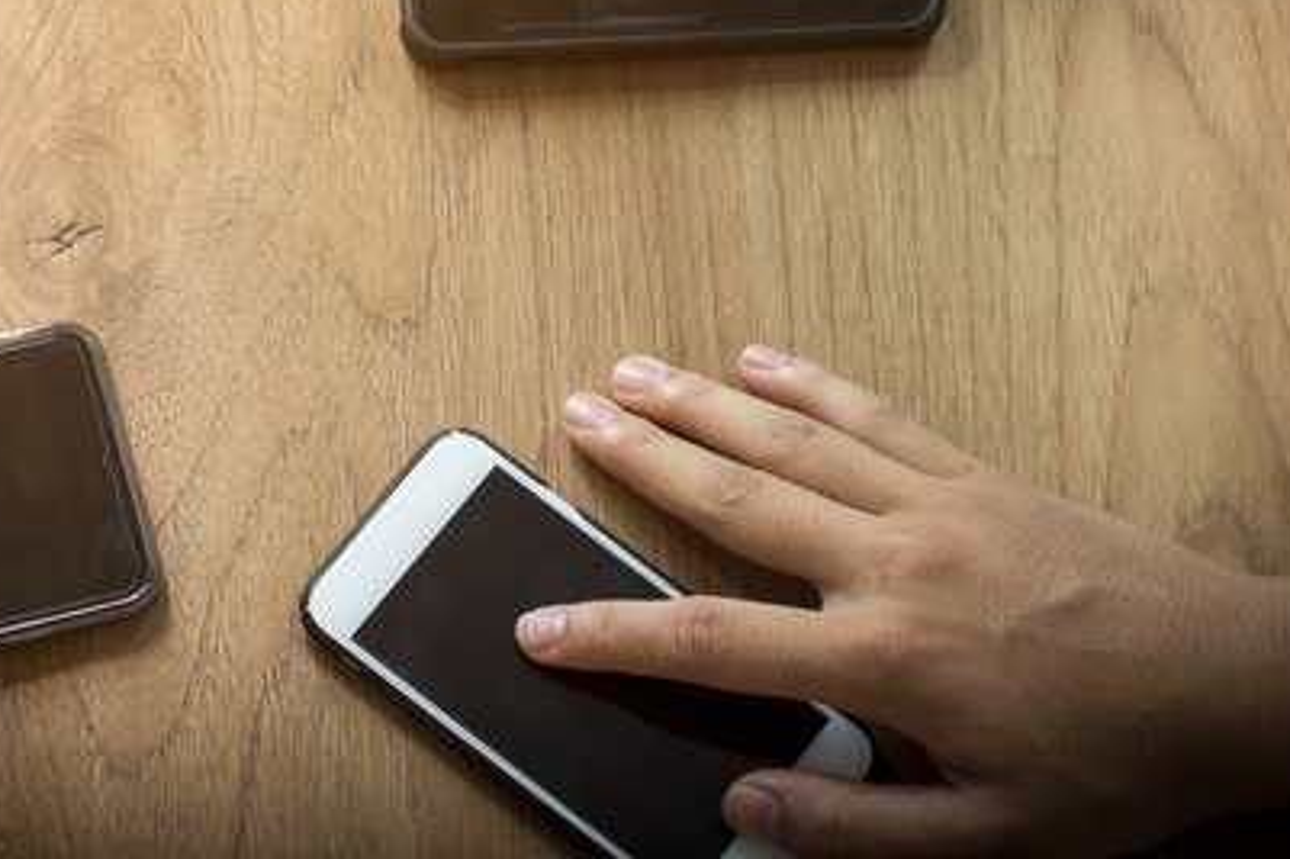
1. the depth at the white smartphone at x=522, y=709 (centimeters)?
71.8
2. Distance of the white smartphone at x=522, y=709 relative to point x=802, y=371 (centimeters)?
11.7
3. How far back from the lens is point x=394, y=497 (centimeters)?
72.9
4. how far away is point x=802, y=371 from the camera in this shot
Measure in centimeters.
74.3
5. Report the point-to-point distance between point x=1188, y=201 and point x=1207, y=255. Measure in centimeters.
1.6
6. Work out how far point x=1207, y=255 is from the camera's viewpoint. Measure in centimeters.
75.5
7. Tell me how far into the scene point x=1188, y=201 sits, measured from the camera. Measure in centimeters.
75.9
